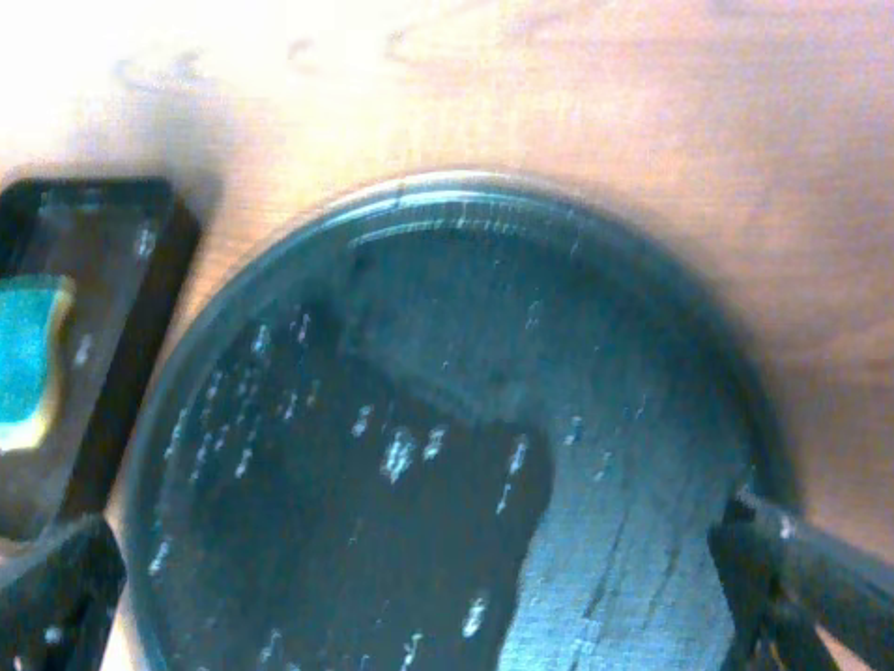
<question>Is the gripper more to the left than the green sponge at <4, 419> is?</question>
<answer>nope</answer>
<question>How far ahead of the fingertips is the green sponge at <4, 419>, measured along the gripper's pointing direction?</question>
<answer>I'd say 10.8 in.</answer>
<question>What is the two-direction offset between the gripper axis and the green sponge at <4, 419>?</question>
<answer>You'd move 10.7 in to the left and 6.0 in down.</answer>
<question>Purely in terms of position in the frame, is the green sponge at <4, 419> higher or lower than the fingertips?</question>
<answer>In the frame, the green sponge at <4, 419> appears higher than the fingertips.</answer>
